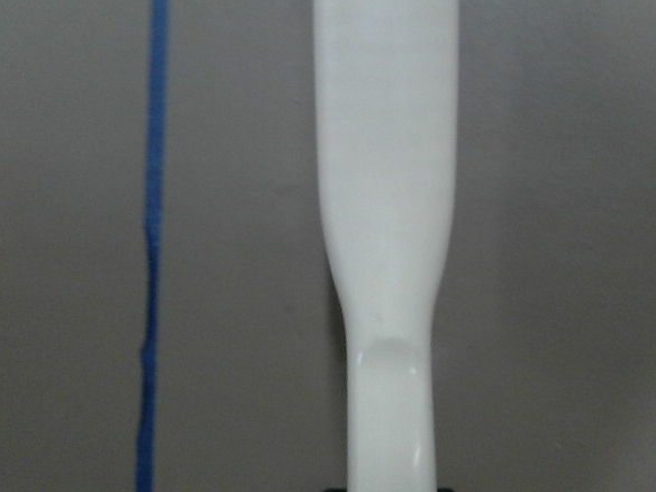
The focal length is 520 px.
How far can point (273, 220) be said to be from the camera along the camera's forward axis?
0.837ft

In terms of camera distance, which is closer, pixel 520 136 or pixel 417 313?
pixel 417 313

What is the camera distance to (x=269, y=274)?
257 millimetres

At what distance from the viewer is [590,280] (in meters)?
0.229

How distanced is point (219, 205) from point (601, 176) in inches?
7.02

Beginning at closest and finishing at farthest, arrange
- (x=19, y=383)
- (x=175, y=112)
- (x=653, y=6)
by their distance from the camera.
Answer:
1. (x=653, y=6)
2. (x=175, y=112)
3. (x=19, y=383)

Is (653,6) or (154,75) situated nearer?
(653,6)

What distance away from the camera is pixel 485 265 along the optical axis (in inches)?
9.34

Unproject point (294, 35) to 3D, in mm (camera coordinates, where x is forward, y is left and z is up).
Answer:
(248, 16, 101)

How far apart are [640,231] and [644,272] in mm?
18

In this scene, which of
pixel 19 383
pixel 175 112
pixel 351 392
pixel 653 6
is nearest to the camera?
pixel 351 392

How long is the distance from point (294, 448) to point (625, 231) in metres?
0.185

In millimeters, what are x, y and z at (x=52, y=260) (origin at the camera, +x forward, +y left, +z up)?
(280, 146, -7)

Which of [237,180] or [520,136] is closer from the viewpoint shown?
[520,136]

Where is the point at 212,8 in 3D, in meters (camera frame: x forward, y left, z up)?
(0.255, 0.056, 0.117)

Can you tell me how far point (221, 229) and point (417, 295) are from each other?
109mm

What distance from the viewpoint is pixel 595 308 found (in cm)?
22.9

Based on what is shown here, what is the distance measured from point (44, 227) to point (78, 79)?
80 millimetres

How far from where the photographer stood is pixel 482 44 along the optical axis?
0.232 meters

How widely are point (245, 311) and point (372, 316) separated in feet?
0.277

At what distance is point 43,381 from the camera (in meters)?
0.285

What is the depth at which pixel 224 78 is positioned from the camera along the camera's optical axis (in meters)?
0.256

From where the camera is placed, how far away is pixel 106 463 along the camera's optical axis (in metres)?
0.280
